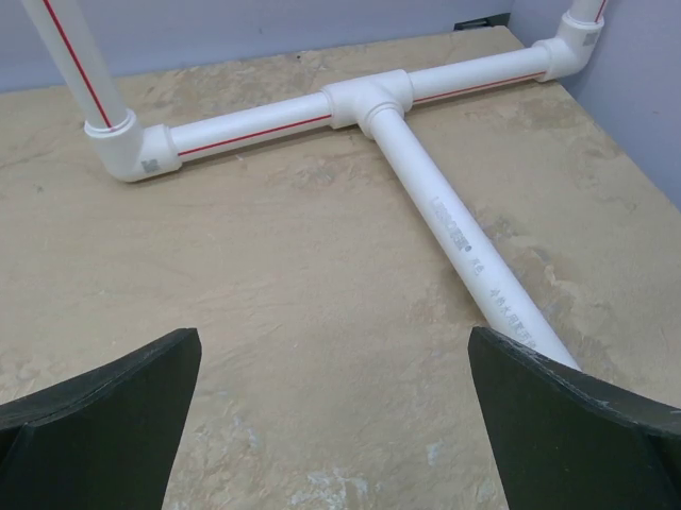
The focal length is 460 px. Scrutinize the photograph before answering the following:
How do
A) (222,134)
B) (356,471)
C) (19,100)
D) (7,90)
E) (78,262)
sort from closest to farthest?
(356,471), (78,262), (222,134), (19,100), (7,90)

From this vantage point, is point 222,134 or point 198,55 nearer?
point 222,134

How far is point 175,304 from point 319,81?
9.84 inches

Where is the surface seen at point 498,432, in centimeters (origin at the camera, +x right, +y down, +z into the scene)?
(3.9, 4.4, 11.4)

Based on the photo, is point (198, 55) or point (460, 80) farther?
point (198, 55)

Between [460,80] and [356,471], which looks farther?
[460,80]

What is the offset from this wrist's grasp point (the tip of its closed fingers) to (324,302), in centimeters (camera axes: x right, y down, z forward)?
(-0.7, 0.0, 12.3)

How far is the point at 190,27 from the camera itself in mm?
445

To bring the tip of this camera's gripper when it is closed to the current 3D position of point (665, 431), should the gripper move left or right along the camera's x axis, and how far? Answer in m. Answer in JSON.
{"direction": "right", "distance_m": 0.046}

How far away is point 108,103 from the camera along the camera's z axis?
0.29 m

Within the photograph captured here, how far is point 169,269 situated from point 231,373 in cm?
8.5

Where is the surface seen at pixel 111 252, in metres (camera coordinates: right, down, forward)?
(-0.148, -0.002, 0.296)

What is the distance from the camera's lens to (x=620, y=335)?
0.25m

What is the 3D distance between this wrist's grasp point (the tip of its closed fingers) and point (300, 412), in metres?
0.10

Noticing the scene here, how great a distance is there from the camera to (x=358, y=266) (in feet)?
0.94

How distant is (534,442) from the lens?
93 mm

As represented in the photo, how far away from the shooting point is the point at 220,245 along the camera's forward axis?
29.8 centimetres

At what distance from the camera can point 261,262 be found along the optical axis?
0.29 metres

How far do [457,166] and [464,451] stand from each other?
204 mm

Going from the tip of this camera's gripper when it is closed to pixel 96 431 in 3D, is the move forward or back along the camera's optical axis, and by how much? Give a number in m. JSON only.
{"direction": "back", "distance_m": 0.067}

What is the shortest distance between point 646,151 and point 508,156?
4.16 inches

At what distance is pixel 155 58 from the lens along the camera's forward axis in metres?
0.46

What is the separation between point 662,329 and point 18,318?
14.48 inches

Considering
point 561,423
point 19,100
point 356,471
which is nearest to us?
point 561,423

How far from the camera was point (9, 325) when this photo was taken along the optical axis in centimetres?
26.2

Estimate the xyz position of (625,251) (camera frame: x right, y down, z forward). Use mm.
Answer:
(180, -2, 292)

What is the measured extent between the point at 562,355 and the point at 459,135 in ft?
0.67
